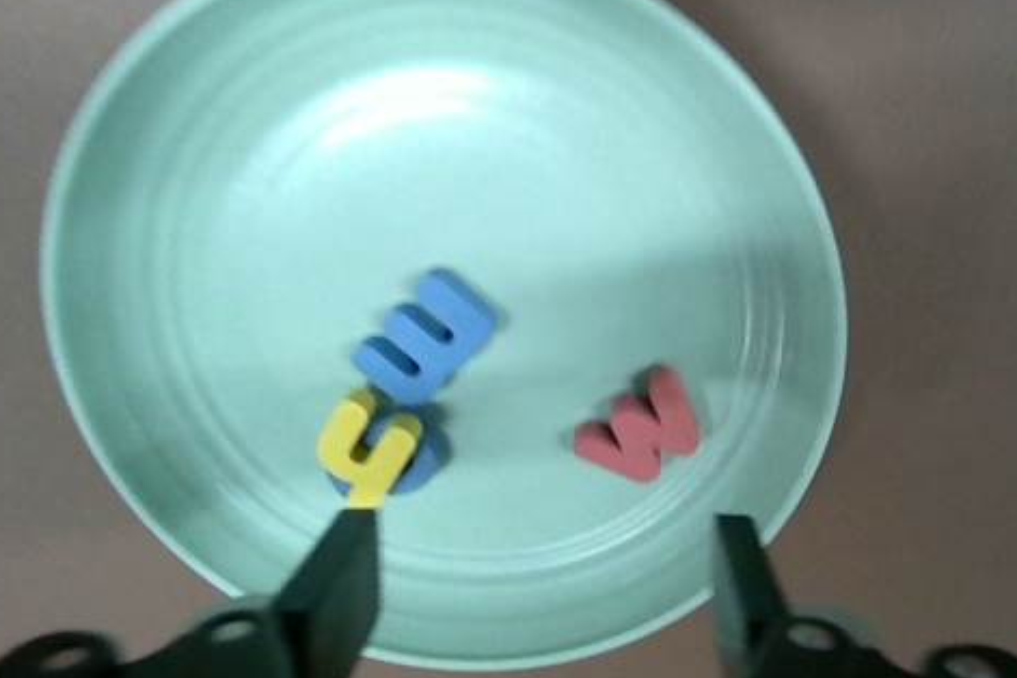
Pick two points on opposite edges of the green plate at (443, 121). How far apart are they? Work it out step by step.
True span ≈ 19.6 cm
Edge pixels: (74, 123), (817, 466)
Apparent span = √((817 − 74)² + (466 − 123)²) = 818 px
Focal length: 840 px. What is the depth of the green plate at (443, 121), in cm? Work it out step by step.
Distance from the camera = focal length × true span / apparent span = 840 × 19.6 / 818 = 20.1 cm
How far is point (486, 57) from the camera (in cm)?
20.1
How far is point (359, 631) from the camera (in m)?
0.148
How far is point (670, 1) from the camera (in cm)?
20.3
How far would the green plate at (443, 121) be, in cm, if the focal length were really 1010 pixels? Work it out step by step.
Distance from the camera = focal length × true span / apparent span = 1010 × 19.6 / 818 = 24.2 cm
